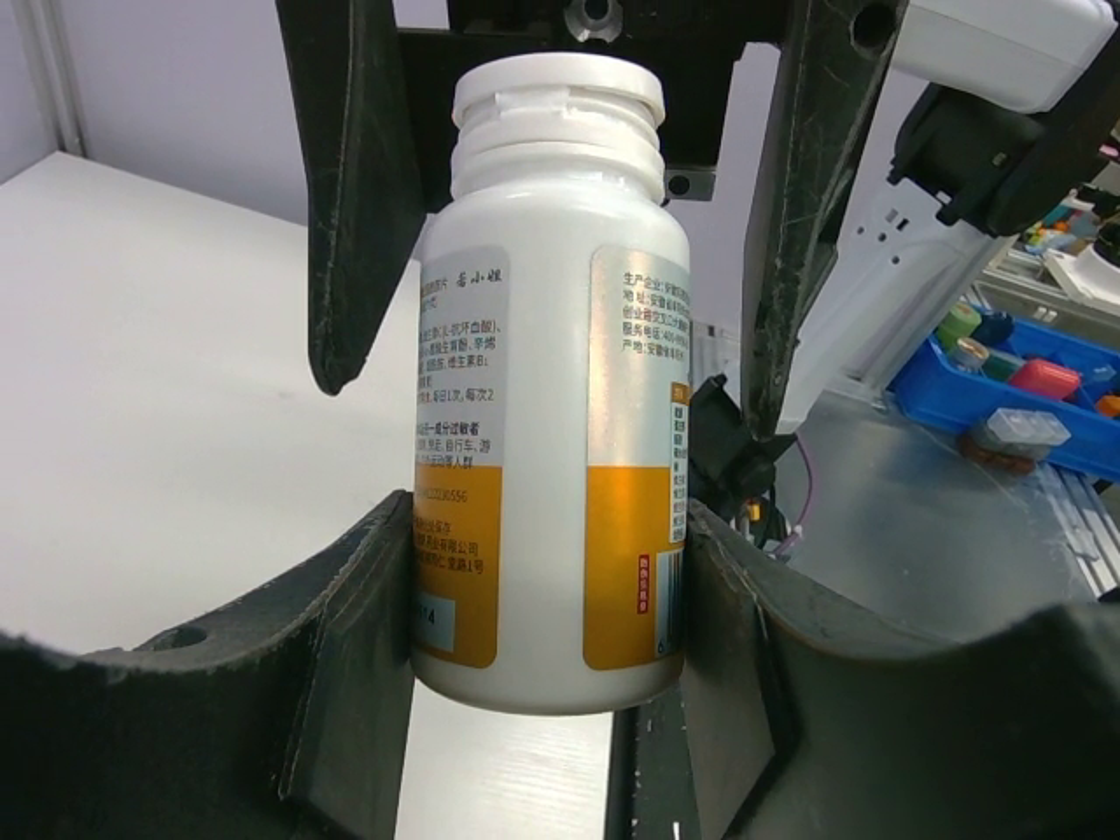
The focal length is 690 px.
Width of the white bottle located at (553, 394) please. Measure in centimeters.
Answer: 4.5 centimeters
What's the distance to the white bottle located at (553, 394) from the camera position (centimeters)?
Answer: 10.5 centimeters
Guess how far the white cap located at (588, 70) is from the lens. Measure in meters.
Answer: 0.111 meters
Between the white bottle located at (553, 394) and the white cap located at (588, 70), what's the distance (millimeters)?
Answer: 53 millimeters
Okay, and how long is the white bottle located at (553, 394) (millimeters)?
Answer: 103 millimeters
